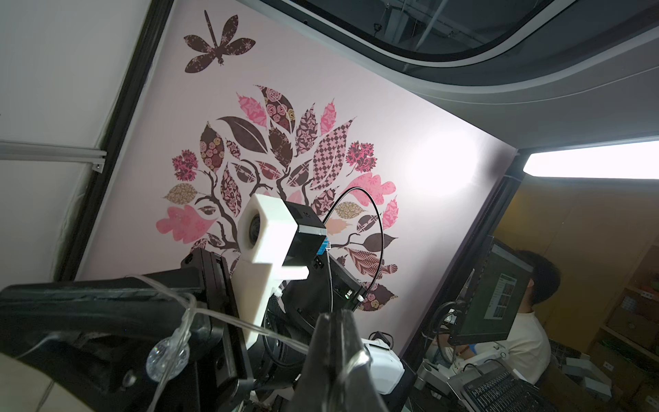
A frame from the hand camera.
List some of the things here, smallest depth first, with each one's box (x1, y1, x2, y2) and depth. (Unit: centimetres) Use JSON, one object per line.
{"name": "white plastic device", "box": [231, 194, 309, 348], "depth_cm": 13.8}
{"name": "black computer monitor", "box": [449, 237, 534, 346], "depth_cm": 57.0}
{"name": "black keyboard", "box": [463, 367, 556, 412], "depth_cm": 58.3}

